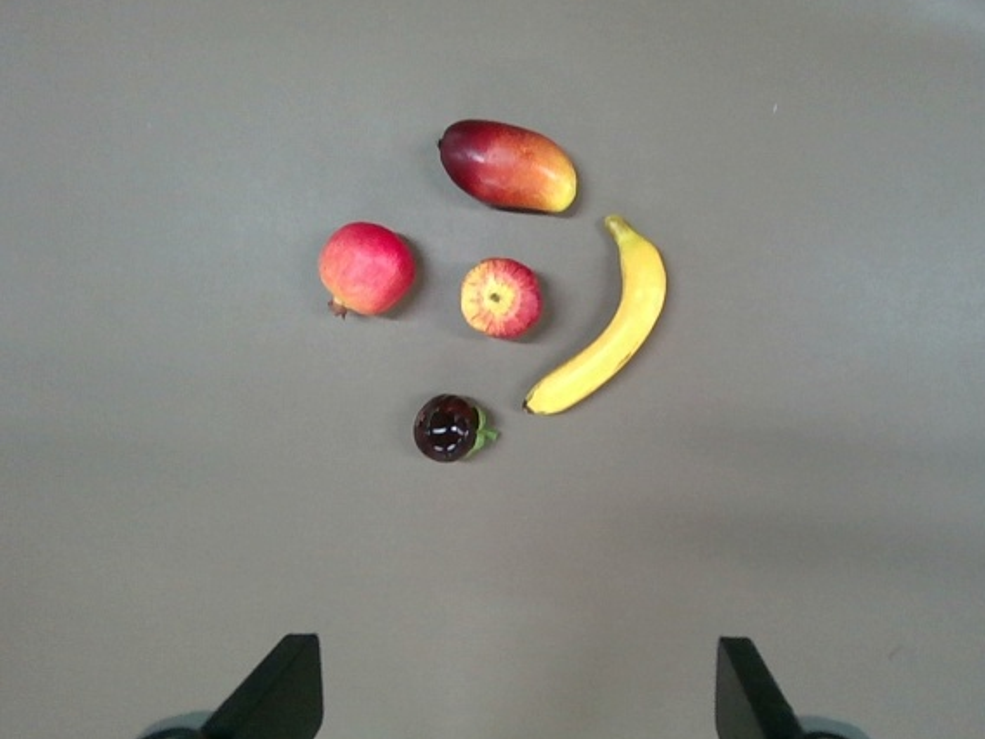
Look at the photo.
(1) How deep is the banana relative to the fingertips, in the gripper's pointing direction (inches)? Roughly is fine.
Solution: 17 inches
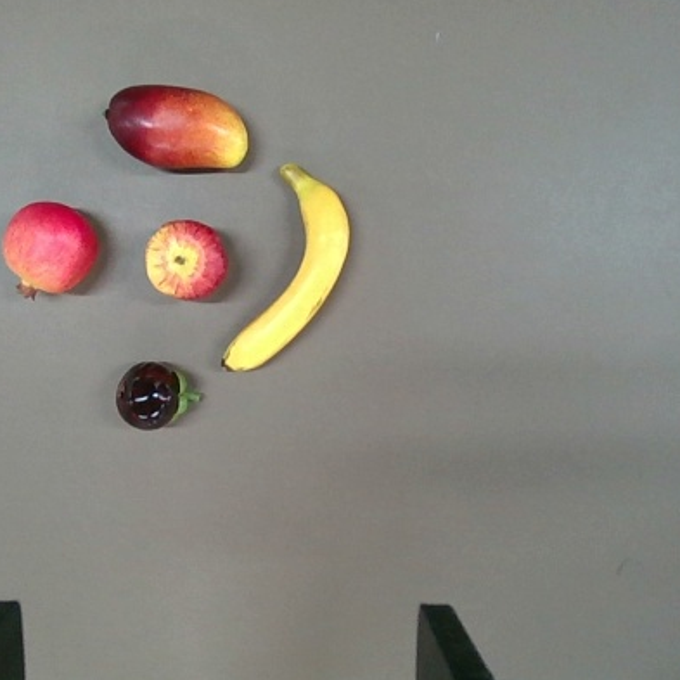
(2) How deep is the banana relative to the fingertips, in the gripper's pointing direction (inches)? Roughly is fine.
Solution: 17 inches
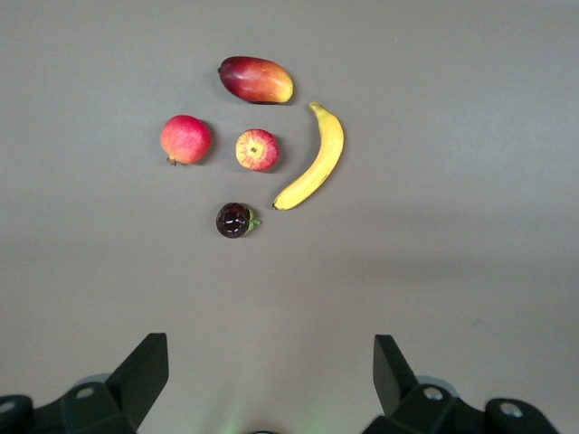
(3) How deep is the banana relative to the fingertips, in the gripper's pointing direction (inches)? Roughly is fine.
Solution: 17 inches
